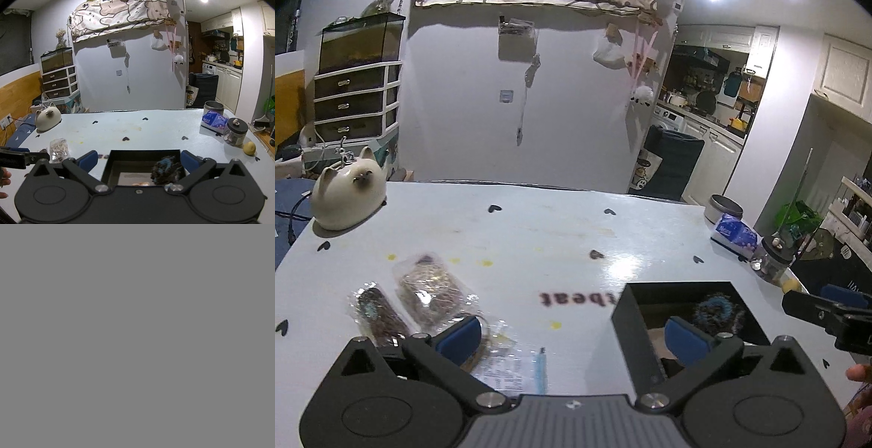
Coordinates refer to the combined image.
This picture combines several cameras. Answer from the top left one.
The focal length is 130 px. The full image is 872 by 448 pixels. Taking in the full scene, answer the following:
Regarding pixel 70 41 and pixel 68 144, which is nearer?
pixel 68 144

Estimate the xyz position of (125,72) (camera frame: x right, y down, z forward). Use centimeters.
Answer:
(-14.9, -45.9, 119.9)

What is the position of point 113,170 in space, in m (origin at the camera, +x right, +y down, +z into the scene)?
(-0.080, 0.151, 0.355)

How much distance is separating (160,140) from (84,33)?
1.19 m

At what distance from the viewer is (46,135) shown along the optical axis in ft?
1.78

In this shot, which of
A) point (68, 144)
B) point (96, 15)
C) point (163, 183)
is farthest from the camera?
point (96, 15)

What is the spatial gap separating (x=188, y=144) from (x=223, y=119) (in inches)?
7.91

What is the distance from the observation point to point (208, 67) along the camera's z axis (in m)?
2.46

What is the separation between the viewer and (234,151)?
0.38 meters

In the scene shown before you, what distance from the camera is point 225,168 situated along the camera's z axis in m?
0.07

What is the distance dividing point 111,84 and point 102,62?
254 mm

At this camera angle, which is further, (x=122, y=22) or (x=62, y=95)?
(x=62, y=95)

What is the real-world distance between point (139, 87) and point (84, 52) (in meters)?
0.69

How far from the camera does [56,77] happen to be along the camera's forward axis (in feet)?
3.25

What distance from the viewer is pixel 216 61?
7.247ft

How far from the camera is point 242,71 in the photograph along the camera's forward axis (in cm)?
137.6

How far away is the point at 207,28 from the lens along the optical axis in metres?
2.16

